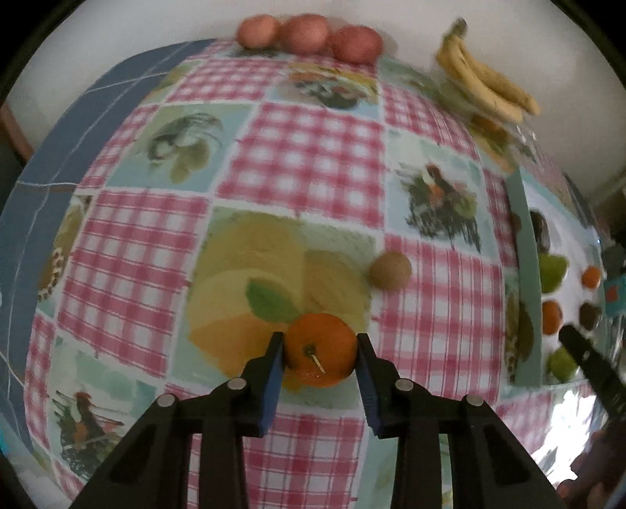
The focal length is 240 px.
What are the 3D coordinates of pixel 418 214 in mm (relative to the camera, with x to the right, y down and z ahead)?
(79, -48, 173)

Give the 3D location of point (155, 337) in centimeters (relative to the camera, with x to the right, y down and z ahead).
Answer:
(-9.8, 3.8, 11.9)

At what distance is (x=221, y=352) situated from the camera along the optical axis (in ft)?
0.408

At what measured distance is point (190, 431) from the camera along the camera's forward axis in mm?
62

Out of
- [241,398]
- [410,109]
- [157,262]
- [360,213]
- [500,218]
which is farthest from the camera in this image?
[410,109]

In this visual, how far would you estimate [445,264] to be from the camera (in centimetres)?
16.4

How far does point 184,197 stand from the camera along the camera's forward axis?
148 mm

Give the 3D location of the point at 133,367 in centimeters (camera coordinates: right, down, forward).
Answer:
(-11.5, 5.8, 11.0)

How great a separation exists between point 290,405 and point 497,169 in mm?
325

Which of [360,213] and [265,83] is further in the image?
[265,83]

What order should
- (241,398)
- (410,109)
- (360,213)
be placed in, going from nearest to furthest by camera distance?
(241,398) → (360,213) → (410,109)

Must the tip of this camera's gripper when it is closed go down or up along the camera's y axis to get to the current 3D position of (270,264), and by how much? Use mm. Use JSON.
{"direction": "up", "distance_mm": 41}

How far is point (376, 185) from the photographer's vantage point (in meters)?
0.175

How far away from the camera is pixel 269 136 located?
17.5 centimetres

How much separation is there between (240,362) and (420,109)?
318mm

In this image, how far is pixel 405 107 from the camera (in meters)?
0.216

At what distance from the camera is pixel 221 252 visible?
14.1cm

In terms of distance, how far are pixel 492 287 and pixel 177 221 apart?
25.1cm

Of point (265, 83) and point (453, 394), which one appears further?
point (265, 83)

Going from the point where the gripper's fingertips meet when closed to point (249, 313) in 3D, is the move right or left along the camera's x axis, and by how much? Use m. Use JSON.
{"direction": "left", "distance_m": 0.039}

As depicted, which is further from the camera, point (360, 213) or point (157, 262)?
point (360, 213)

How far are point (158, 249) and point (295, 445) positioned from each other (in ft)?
0.492

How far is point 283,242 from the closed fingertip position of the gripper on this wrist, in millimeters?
62

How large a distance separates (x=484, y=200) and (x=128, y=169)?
0.342m

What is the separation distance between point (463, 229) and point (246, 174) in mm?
183

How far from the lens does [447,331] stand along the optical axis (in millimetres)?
148

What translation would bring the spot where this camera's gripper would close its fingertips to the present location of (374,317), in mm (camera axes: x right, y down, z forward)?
(36, -9, 14)
